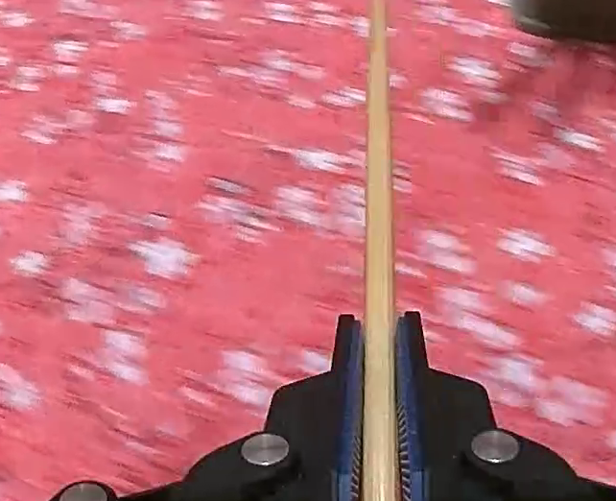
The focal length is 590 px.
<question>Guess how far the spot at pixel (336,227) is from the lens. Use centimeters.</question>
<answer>14.9 cm.</answer>
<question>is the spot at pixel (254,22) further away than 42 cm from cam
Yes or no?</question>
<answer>No.</answer>
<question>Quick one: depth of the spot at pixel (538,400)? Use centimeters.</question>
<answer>12.2 cm.</answer>
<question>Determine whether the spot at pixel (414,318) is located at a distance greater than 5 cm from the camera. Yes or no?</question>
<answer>Yes.</answer>
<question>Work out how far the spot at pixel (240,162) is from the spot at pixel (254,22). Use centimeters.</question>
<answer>6.4 cm.</answer>
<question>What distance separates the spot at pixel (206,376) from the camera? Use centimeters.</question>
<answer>12.9 cm.</answer>
